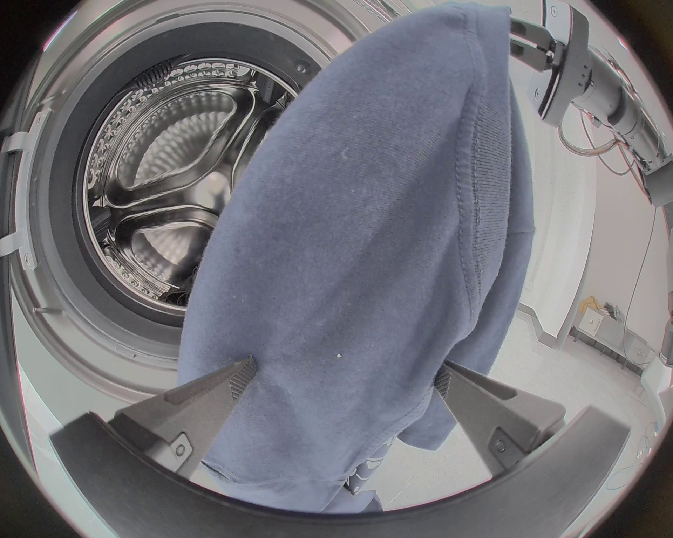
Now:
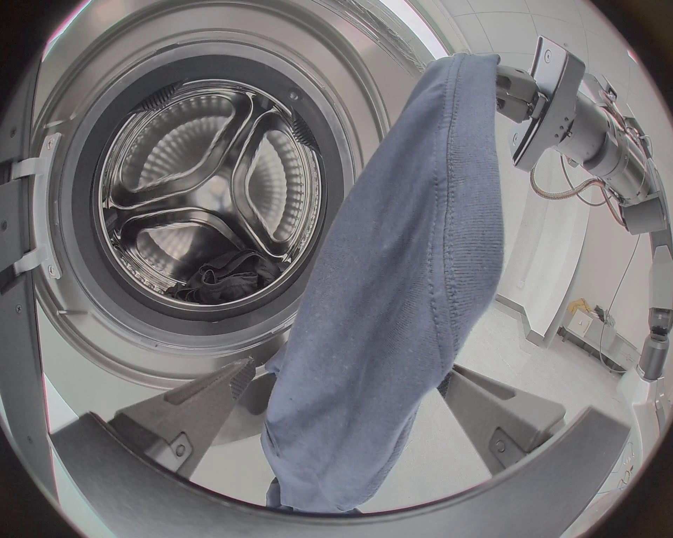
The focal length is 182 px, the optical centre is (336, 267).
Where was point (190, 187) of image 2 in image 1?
[188, 183]
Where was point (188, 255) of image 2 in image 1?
[186, 259]
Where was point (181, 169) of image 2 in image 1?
[179, 166]
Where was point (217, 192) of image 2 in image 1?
[216, 191]
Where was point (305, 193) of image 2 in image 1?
hidden
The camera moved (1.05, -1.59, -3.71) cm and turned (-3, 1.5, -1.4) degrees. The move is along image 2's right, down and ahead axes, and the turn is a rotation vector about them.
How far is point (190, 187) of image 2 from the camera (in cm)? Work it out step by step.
In image 1: (188, 183)
Lens distortion: too large to triangulate
Estimated depth ≈ 29.8 cm
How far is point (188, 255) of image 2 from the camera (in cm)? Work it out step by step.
In image 1: (186, 259)
Lens distortion: too large to triangulate
Estimated depth ≈ 36.1 cm
